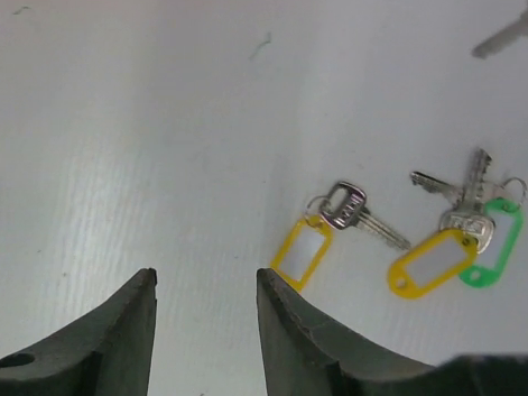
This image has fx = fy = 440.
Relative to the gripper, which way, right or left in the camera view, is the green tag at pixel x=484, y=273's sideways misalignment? Right
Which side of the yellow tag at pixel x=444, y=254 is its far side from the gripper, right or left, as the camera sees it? Right
